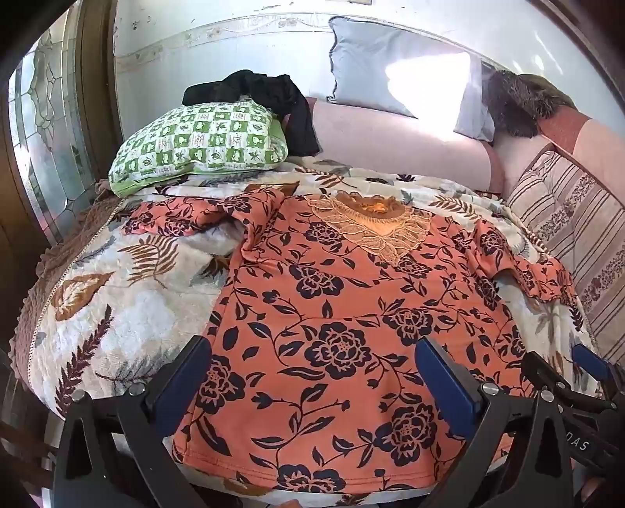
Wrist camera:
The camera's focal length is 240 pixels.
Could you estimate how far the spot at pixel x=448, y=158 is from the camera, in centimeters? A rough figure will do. 61
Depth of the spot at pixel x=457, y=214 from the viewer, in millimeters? 537
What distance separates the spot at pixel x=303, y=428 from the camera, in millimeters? 204
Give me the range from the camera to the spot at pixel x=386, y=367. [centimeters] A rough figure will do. 25
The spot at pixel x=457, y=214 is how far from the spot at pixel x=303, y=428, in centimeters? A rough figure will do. 60
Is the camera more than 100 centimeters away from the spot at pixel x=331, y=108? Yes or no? No.
